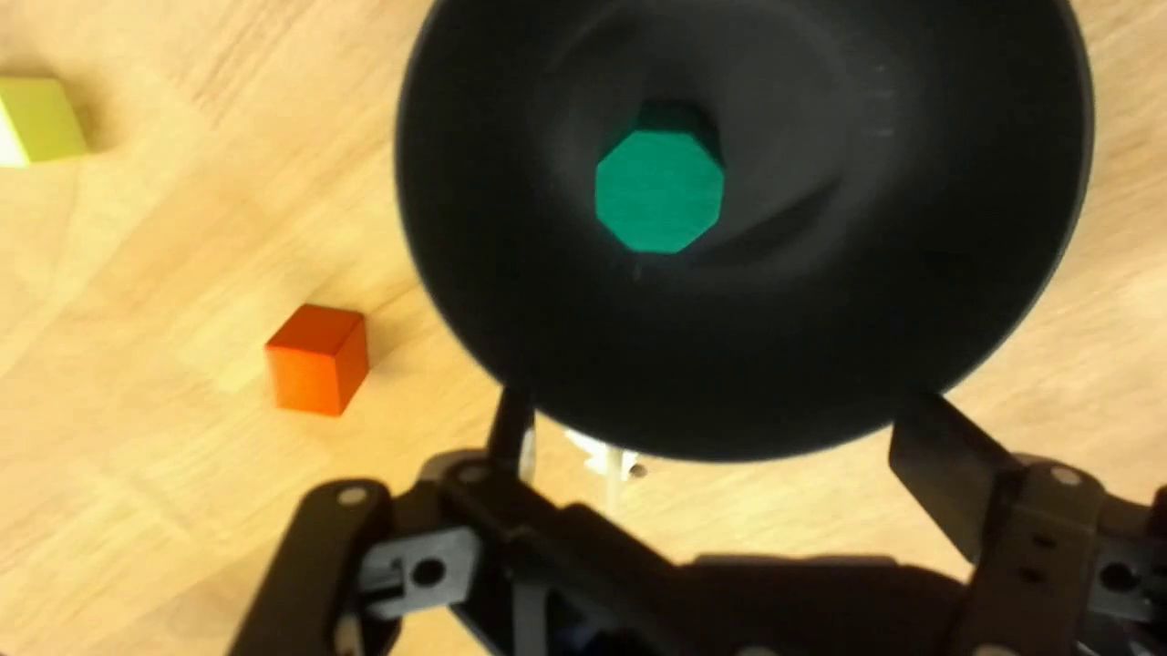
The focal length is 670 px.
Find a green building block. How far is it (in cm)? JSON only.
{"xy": [42, 138], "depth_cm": 23.6}
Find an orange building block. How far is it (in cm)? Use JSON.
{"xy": [317, 349], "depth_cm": 26.2}
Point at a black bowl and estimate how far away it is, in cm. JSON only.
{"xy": [735, 349], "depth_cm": 24.2}
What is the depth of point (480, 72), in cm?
18.2
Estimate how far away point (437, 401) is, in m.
0.308
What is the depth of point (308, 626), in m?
0.081
